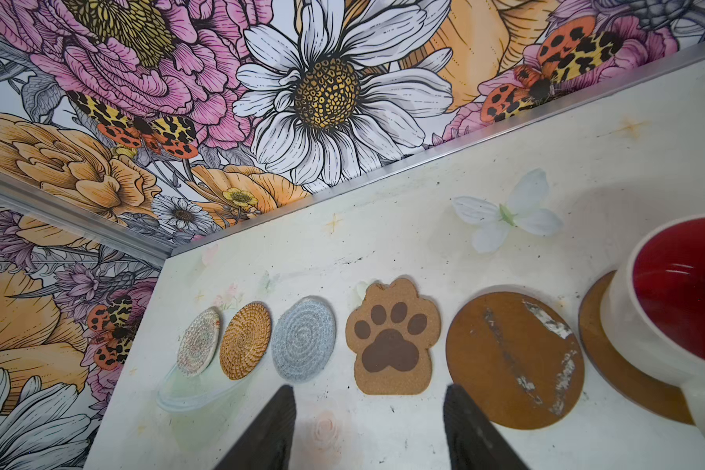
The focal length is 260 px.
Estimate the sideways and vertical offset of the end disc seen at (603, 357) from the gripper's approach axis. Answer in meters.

Move 0.187 meters right and 0.078 meters down.

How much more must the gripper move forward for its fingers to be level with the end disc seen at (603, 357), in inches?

The end disc seen at (603, 357): 3.4 inches.

